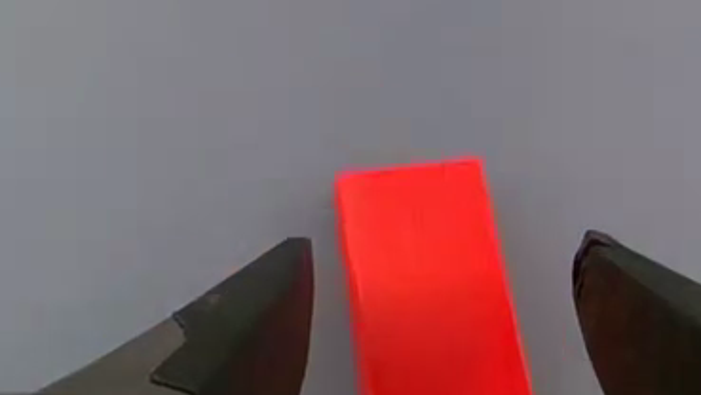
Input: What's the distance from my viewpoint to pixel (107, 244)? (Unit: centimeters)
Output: 13.6 cm
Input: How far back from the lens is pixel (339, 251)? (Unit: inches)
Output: 5.5 in
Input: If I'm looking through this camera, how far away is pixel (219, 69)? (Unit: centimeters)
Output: 14.8 cm
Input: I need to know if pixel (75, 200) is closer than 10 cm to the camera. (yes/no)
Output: No
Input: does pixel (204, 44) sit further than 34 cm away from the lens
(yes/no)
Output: No
